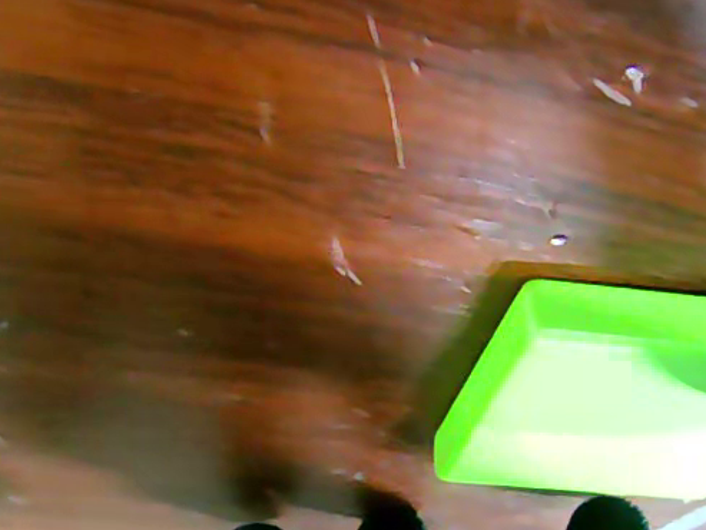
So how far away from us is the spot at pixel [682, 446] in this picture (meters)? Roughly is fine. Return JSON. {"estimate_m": 0.11}
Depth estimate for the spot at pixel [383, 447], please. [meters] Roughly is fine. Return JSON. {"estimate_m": 0.14}
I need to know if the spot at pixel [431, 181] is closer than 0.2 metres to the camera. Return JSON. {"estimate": true}
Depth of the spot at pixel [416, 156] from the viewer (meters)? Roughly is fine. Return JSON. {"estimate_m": 0.08}
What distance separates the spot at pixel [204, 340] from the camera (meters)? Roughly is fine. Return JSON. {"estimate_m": 0.11}
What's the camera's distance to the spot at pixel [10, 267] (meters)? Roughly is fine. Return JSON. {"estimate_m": 0.09}
